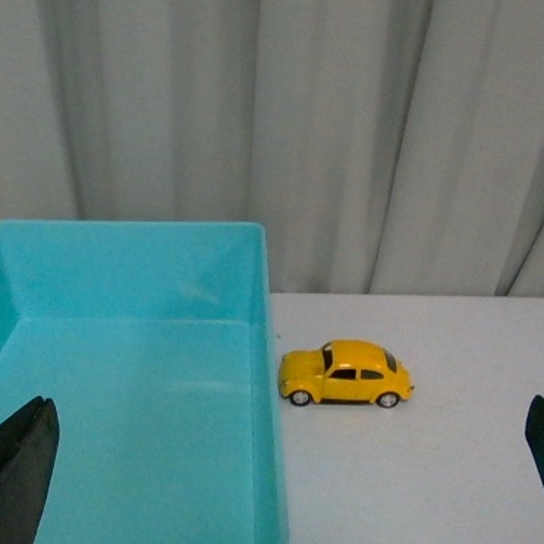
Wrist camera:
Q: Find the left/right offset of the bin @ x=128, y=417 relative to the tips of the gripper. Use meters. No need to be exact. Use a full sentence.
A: The sideways correction needed to align the end effector with the bin @ x=128, y=417 is 0.09 meters left.
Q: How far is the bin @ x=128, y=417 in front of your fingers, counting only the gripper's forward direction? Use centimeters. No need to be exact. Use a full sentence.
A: The remaining forward travel before the fingers are even with the bin @ x=128, y=417 is 26 centimeters.
